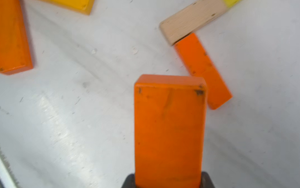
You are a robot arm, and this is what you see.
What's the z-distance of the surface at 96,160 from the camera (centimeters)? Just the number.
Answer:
22.1
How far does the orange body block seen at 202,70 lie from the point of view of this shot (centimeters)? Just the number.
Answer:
22.2
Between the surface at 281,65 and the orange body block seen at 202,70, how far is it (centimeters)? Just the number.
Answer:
11.9
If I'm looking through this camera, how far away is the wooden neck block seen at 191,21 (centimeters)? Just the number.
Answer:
22.4
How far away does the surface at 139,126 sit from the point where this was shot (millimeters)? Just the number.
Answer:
80
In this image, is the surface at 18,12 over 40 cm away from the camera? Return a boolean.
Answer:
False
